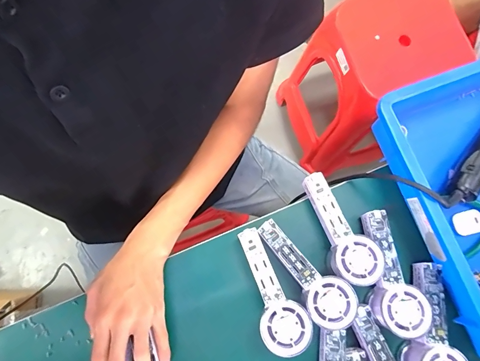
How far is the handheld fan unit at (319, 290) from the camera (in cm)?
38.7
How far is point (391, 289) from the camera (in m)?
0.370
